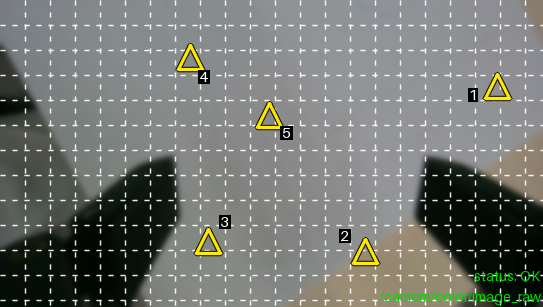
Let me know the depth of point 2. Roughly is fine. 287 mm
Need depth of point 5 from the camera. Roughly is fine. 255 mm
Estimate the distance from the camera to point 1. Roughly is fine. 312 mm
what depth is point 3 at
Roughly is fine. 238 mm
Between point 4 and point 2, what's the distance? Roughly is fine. 255 mm
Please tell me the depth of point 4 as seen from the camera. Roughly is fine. 244 mm
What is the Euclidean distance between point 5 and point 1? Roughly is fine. 267 mm
